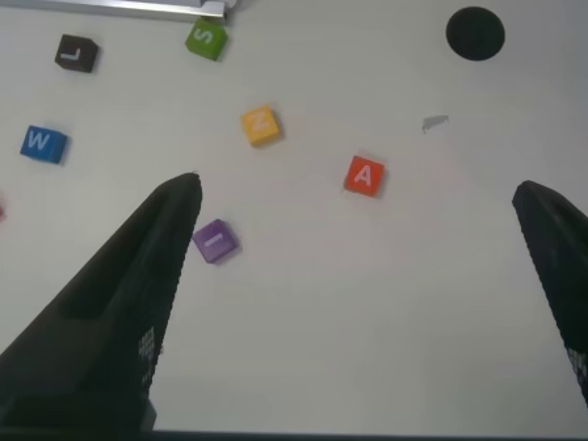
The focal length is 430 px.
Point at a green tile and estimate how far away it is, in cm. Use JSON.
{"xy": [209, 36], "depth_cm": 40.7}
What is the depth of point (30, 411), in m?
0.06
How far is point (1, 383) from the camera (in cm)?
6.3
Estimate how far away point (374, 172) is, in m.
0.39
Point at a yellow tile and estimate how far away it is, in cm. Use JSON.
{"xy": [261, 127], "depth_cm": 39.4}
